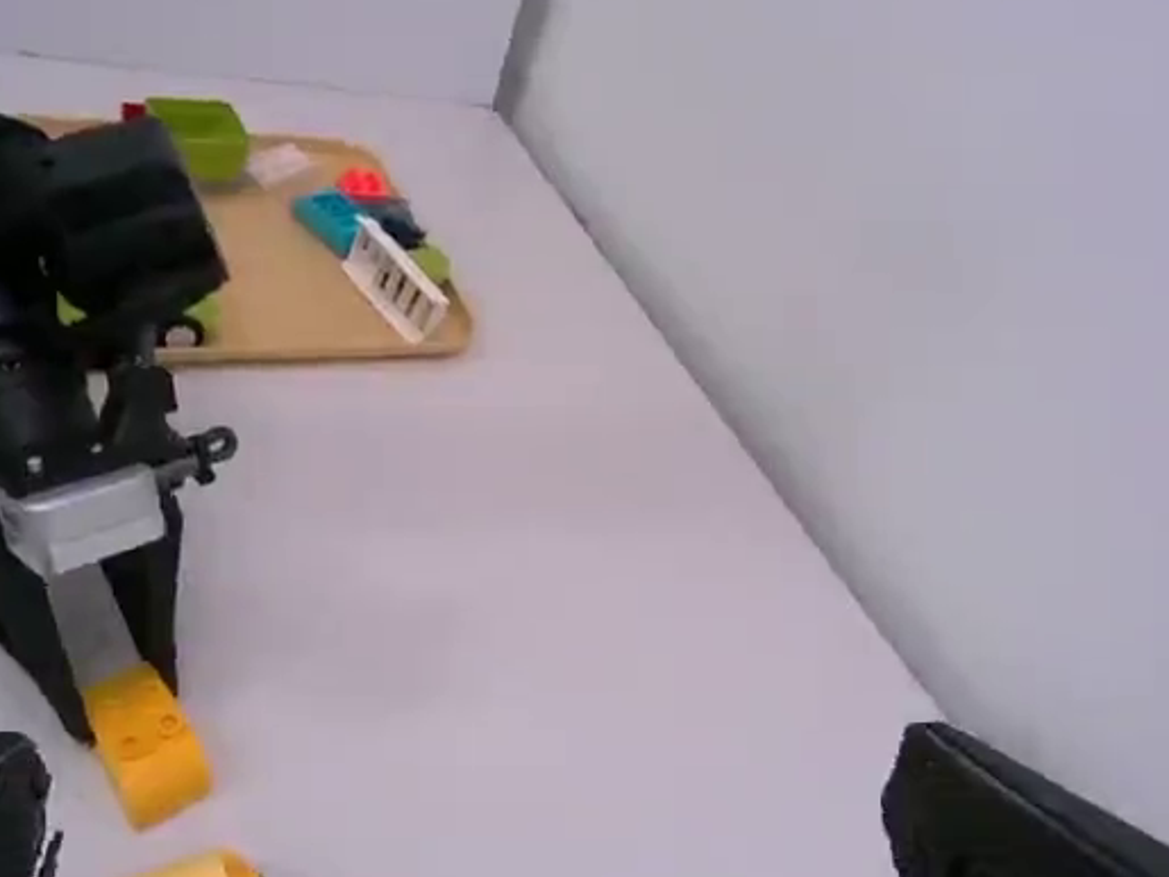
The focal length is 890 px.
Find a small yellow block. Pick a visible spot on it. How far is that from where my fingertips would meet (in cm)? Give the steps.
Where the fingertips would meet: pixel (472, 778), depth ≈ 9.5 cm
Small yellow block: pixel (148, 746), depth ≈ 33.7 cm
Forward = object depth - fingertip depth = 33.7 - 9.5 = 24.2 cm
Right of the fingertips ≈ -12.1 cm
Down from the fingertips ≈ 7.7 cm
Total distance = sqrt(forward^2 + right^2 + down^2) = sqrt(24.2^2 + (-12.1)^2 + 7.7^2) = 28.1 cm
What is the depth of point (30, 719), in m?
0.354
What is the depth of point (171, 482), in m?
0.296
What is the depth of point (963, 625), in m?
0.508
